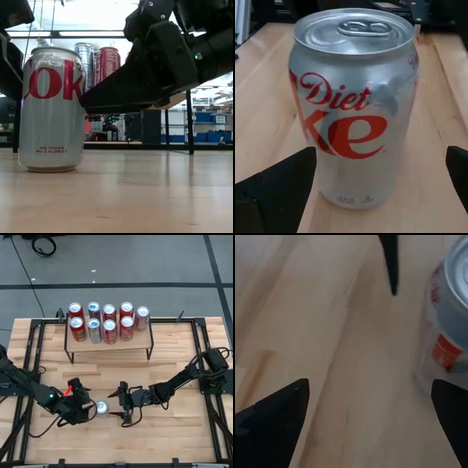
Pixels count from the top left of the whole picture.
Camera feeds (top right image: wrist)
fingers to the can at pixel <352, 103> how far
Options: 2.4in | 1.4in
1.4in
